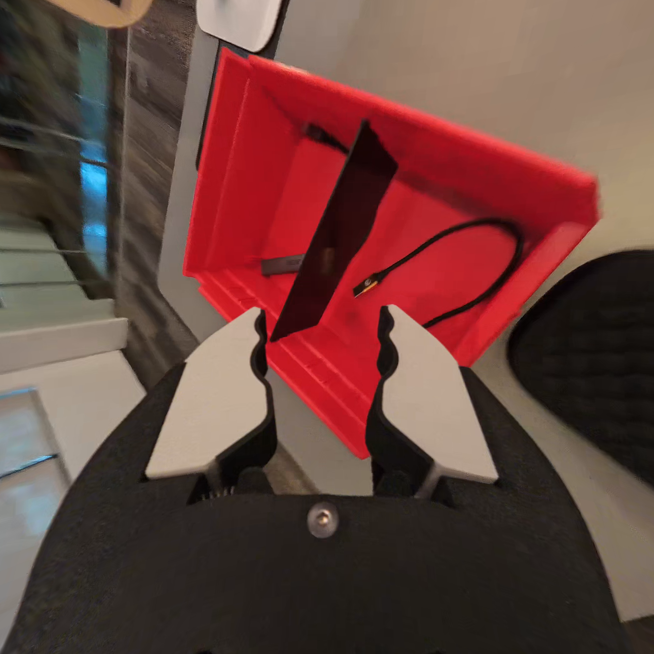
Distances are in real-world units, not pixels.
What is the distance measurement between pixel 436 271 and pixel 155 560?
0.258 metres

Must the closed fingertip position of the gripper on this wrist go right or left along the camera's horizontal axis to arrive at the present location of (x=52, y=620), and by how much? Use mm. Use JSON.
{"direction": "left", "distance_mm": 39}

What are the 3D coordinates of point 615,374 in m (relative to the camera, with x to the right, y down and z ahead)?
(0.189, 0.031, 0.180)

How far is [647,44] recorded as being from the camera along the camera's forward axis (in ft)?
0.531

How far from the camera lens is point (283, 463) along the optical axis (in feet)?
5.437

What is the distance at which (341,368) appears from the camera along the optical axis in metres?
0.281

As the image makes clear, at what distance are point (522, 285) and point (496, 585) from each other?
0.584 ft

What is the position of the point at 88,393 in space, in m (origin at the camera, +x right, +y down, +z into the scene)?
(-2.177, 0.604, 2.503)

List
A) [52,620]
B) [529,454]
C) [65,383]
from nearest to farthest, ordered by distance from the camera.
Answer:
[52,620], [529,454], [65,383]

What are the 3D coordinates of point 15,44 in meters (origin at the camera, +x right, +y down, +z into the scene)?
(-3.952, -3.576, 3.477)

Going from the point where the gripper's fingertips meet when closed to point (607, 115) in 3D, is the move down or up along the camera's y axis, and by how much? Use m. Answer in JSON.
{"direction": "up", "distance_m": 0.127}

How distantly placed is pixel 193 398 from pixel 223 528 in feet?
0.127

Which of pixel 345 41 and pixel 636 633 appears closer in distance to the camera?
pixel 345 41

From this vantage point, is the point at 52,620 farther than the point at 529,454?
No

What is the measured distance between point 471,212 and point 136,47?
2688mm

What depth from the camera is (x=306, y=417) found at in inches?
15.31

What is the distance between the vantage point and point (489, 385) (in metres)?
0.242

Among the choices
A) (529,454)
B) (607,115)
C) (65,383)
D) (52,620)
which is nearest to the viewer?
(52,620)

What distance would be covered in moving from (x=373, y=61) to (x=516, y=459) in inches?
13.21

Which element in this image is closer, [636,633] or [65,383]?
[636,633]

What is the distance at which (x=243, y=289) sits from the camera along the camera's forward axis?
1.090 feet

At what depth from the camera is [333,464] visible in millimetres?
373

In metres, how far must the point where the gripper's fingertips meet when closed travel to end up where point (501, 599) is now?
0.117

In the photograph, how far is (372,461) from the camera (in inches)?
12.94

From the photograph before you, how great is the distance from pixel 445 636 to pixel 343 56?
386 millimetres

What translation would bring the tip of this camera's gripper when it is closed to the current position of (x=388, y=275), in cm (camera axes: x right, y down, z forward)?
(6.3, -4.4, 13.4)

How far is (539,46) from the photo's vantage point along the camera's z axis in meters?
0.188
